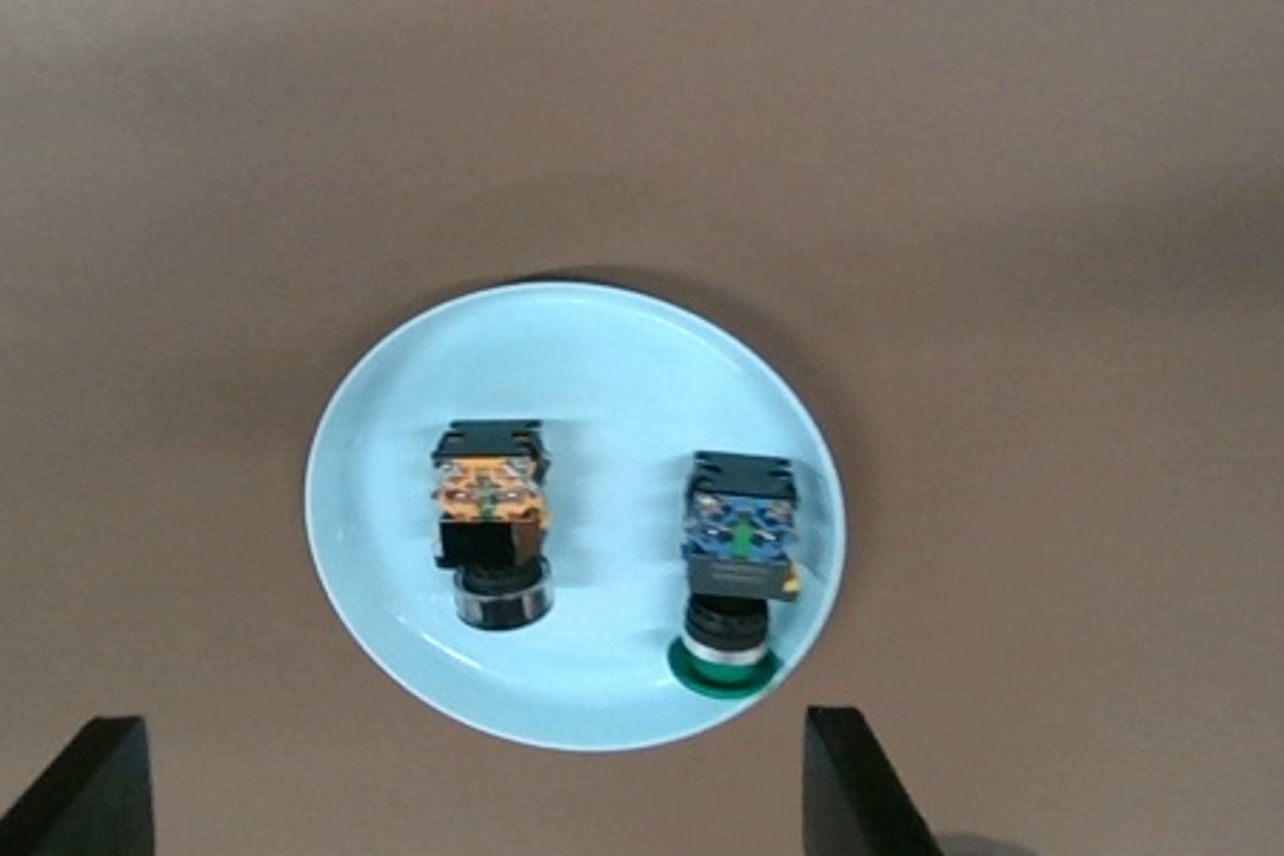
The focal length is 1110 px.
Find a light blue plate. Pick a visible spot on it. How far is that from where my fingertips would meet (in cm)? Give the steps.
Where the fingertips would meet: pixel (484, 732), depth ≈ 16.4 cm
Light blue plate: pixel (632, 380), depth ≈ 37.2 cm
Forward = object depth − fingertip depth = 37.2 − 16.4 = 20.8 cm
Right of the fingertips ≈ 3.7 cm
Down from the fingertips ≈ -4.0 cm
Straight-line distance = √(forward² + right² + down²) = √(20.8² + 3.7² + (-4.0)²) = 21.5 cm
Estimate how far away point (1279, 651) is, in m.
0.38
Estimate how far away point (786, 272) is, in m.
0.35
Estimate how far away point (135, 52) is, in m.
0.36
